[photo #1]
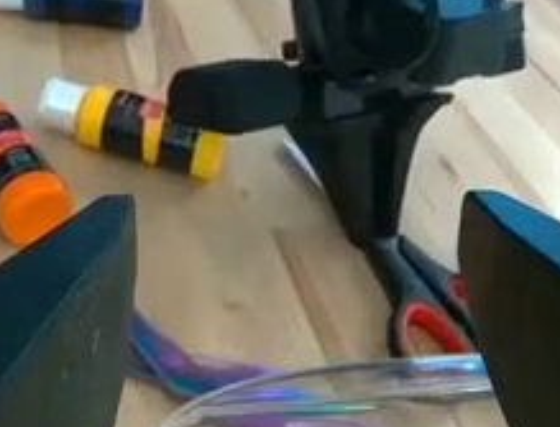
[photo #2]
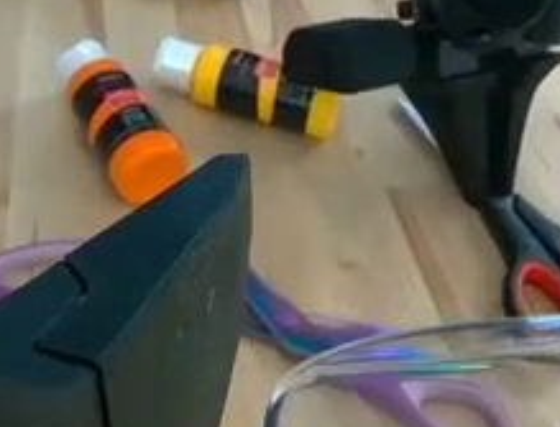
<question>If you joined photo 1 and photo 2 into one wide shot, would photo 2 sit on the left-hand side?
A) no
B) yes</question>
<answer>B</answer>
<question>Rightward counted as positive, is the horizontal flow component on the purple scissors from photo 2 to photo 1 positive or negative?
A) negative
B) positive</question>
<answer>A</answer>
